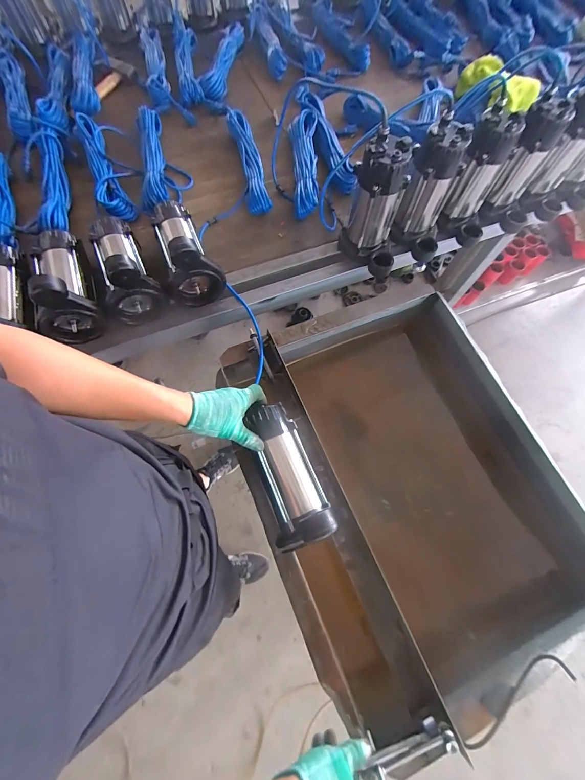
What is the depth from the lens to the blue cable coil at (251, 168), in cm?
85.8
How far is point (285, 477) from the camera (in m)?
0.478
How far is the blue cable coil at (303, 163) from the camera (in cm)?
86.5
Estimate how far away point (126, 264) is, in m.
0.616
